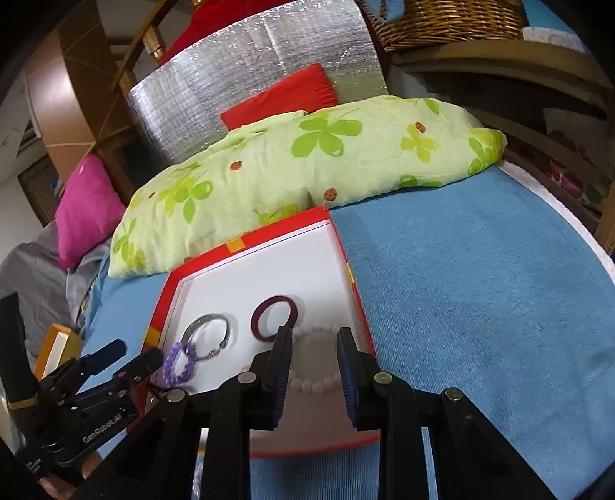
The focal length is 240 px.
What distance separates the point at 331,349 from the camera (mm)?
About 191 millimetres
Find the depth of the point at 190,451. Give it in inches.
About 2.0 inches
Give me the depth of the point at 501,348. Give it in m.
About 0.137 metres
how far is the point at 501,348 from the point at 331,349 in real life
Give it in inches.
About 5.8 inches
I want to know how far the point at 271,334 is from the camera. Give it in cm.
About 22.0 centimetres
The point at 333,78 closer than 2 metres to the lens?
Yes
